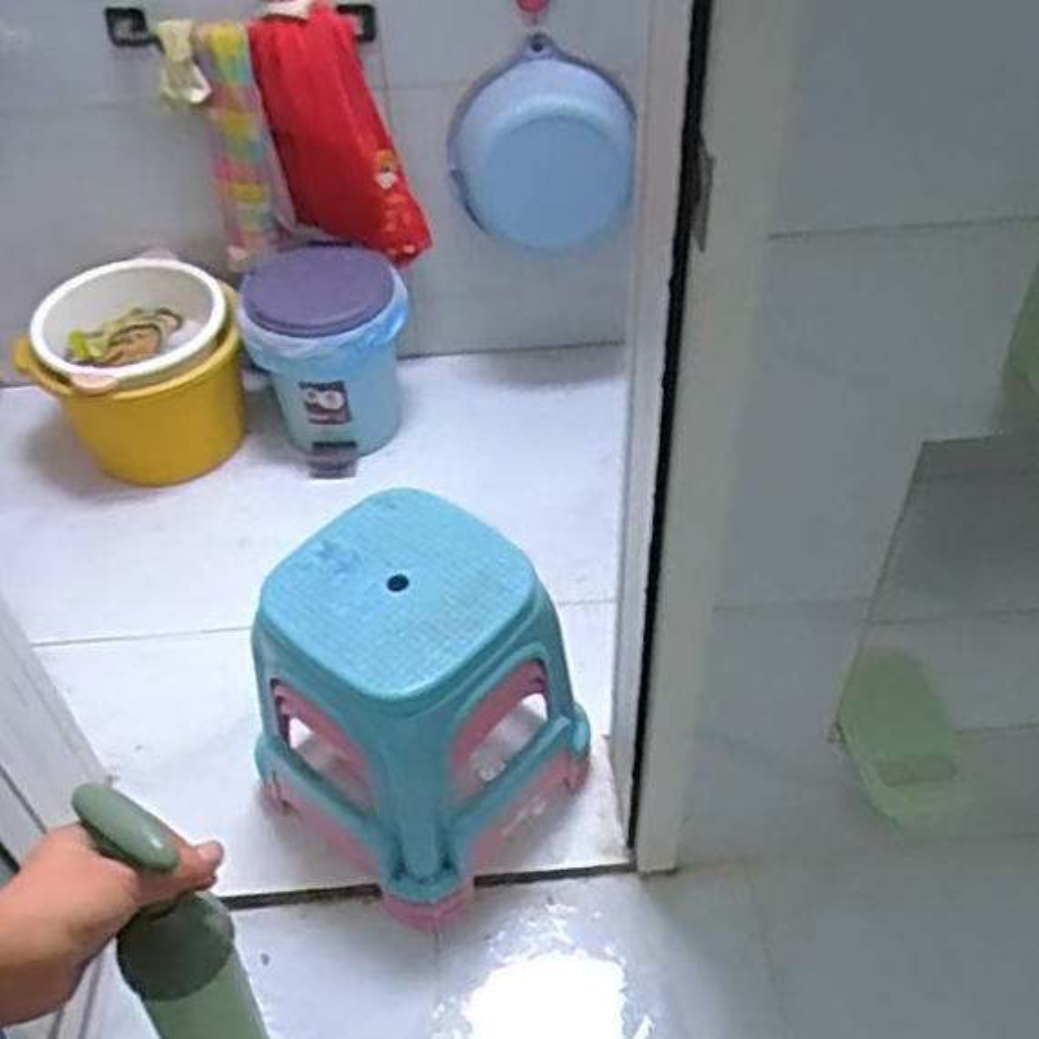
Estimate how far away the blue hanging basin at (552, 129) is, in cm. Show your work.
Edges: (540, 32), (541, 251)
True size ≈ 33.8 cm
Size in the image = √((541 − 540)² + (251 − 32)²) = 219 px
Focal length ≈ 1090 px
Depth = focal length × true size / size in the image = 1090 × 33.8 / 219 = 168.2 cm
